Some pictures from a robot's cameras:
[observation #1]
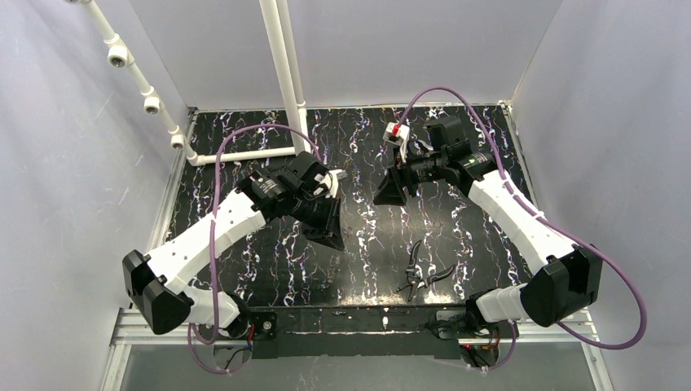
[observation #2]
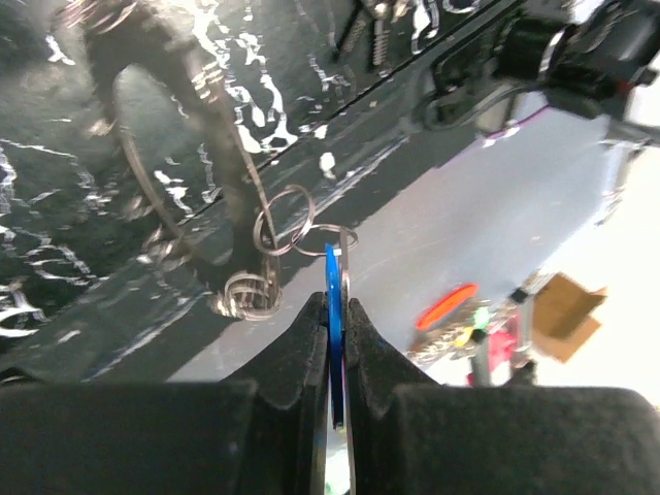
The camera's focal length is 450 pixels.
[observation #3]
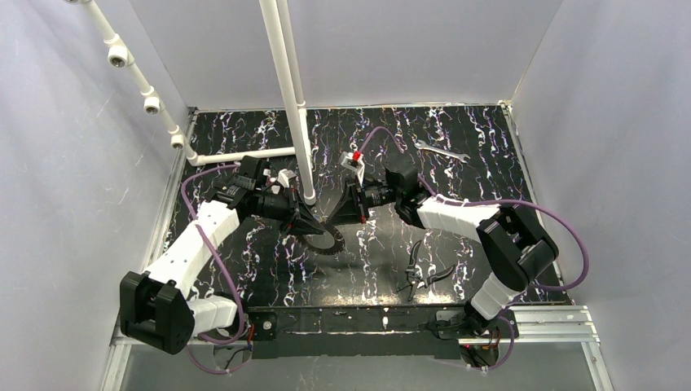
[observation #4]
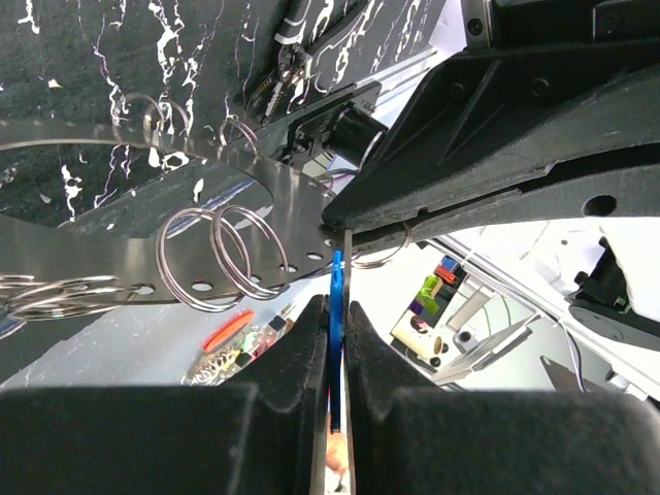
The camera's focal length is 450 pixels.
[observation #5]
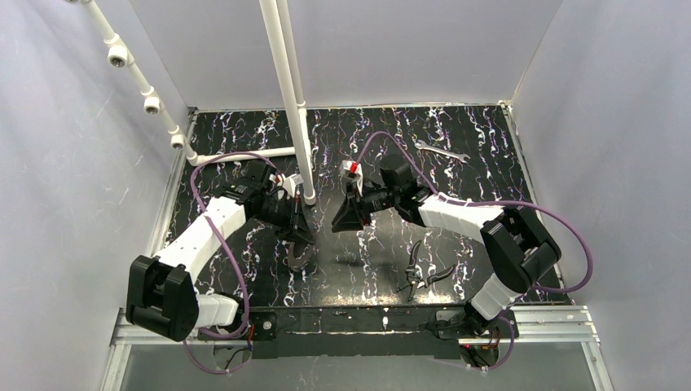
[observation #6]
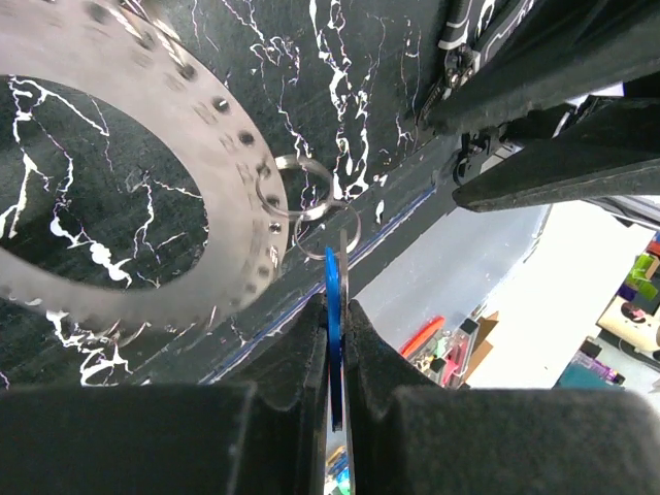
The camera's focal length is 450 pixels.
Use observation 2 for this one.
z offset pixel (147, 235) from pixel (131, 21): 2.8 inches.
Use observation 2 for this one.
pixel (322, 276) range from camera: 18.0 inches.
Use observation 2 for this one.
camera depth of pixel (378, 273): 20.2 inches.
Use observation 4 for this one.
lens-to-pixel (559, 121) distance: 4.7 inches.
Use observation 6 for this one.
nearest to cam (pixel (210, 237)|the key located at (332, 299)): The key located at (332, 299).
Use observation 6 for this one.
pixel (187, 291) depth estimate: 11.0 inches.
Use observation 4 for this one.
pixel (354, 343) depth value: 3.9 inches.
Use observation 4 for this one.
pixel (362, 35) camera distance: 19.3 inches.
